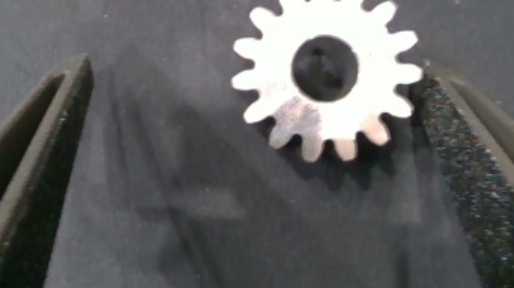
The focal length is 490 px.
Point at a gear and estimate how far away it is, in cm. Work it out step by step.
Location: (325, 24)
Opposite edges: (254, 64), (419, 76)
Apparent span = sqrt((419 - 254)^2 + (76 - 64)^2) = 165 px
True span ≈ 3.7 cm
Depth = focal length * true span / apparent span = 490 * 3.7 / 165 = 11.0 cm
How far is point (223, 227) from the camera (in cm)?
13.6
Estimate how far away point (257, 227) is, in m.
0.135
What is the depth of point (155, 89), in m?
0.140
